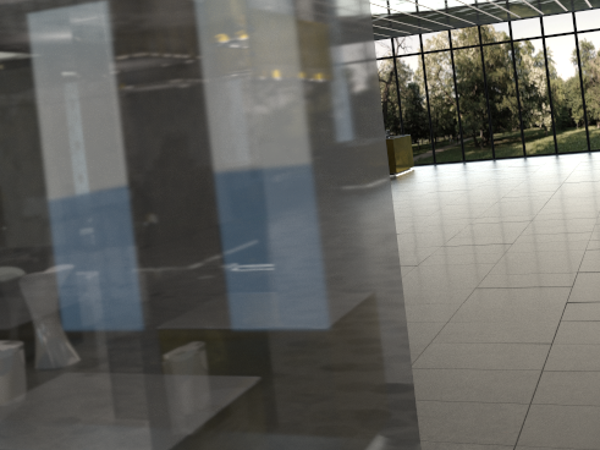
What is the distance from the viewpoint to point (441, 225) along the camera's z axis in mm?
24454

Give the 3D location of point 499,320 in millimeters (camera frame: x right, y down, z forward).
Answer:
(2203, 1089, 13521)

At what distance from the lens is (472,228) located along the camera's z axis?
23510 mm

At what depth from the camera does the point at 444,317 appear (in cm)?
1395

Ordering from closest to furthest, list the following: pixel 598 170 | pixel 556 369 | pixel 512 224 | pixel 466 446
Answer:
pixel 466 446 < pixel 556 369 < pixel 512 224 < pixel 598 170

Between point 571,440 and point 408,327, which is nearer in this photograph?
point 571,440

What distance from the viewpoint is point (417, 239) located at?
22.3 meters

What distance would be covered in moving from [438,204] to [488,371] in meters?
18.8

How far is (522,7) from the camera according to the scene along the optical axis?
4232 cm

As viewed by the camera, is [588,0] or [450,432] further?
[588,0]

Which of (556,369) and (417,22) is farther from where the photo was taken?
(417,22)

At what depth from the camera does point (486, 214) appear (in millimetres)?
26014

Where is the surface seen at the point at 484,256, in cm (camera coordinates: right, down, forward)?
(292, 47, 1915)

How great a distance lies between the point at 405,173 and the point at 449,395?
35.7 m

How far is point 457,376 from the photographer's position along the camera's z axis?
10929 mm

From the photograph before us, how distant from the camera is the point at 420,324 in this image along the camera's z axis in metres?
13.6

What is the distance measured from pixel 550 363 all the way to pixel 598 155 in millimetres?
35243

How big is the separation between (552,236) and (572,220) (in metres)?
2.51

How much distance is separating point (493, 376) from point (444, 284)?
5.63 metres

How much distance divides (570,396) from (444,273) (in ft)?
24.8

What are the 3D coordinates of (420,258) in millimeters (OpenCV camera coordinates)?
(1948, 539, 19395)

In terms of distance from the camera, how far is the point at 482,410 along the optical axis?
31.9ft

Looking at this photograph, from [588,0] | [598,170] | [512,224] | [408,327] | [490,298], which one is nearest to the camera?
[408,327]
